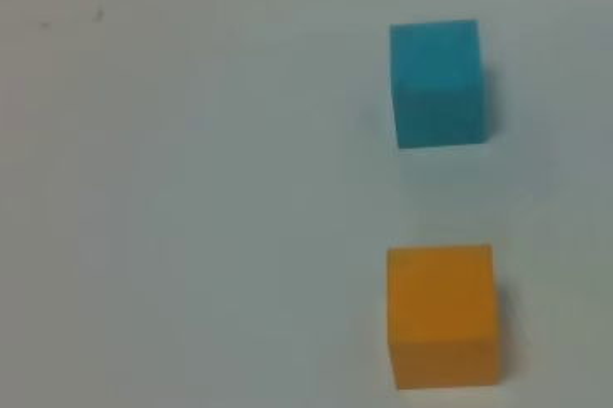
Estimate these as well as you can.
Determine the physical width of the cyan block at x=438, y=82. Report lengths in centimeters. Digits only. 4.1
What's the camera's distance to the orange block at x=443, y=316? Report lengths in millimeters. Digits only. 363
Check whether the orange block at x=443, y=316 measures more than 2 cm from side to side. yes
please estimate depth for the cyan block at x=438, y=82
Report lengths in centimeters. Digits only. 43.2
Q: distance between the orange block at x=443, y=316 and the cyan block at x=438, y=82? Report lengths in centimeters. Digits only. 11.7
